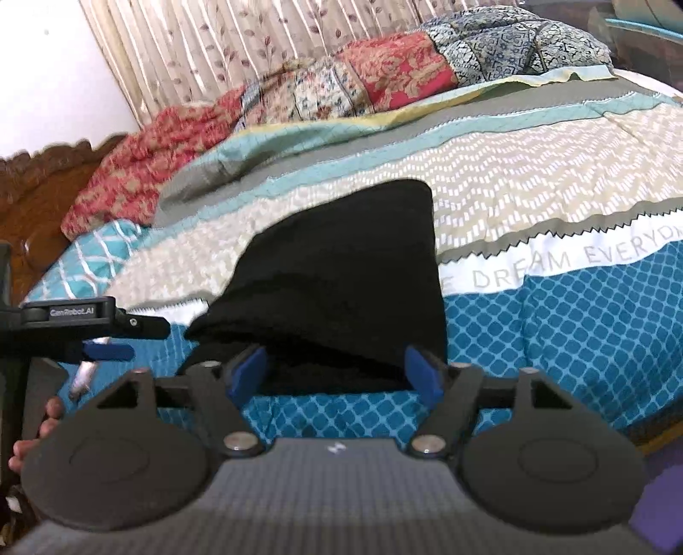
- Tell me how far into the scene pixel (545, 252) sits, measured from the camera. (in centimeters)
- Seen from the camera, pixel (545, 252) lies at a depth of 21.6 centimeters.
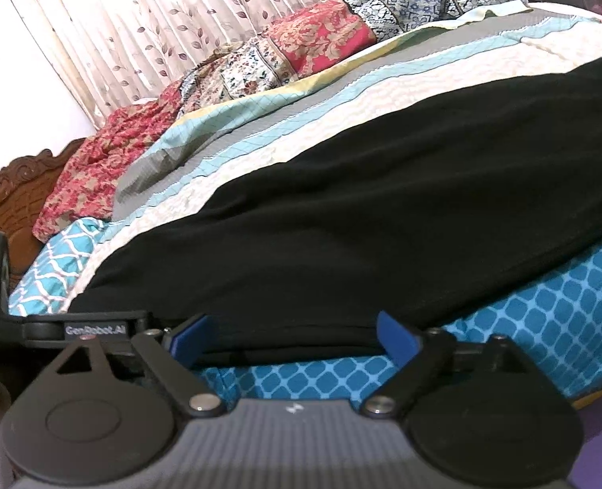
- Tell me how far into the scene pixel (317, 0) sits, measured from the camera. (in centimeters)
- Seen from the camera, pixel (317, 0) lies at a depth of 101.5 centimeters.
